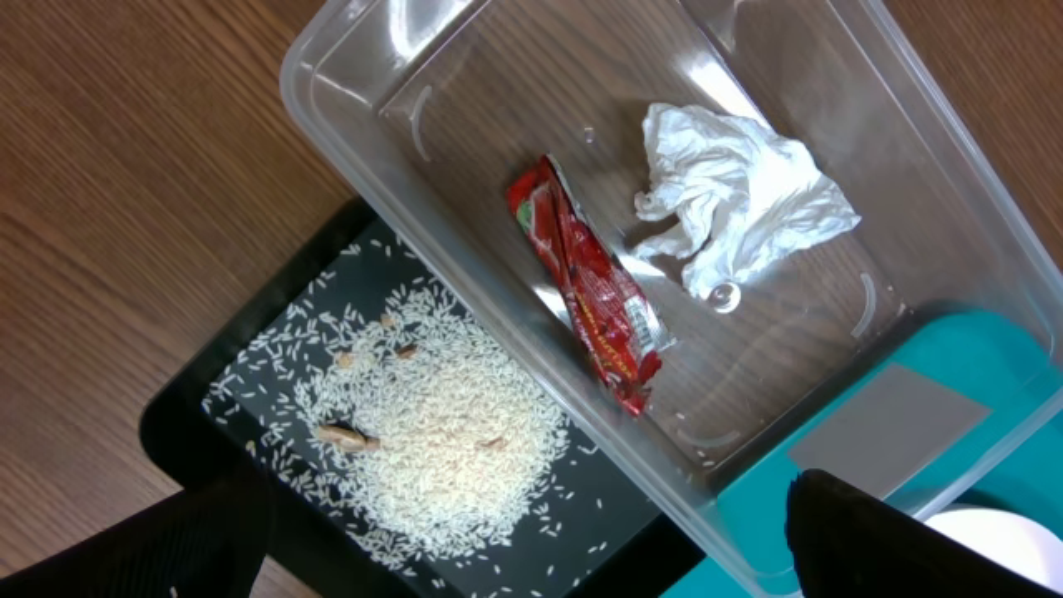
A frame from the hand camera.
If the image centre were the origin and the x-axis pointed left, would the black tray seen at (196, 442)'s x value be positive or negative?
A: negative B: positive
B
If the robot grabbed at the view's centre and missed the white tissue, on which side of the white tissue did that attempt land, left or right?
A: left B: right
A
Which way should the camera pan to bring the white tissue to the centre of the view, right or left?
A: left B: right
B
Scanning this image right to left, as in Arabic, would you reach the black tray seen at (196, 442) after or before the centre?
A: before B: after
B
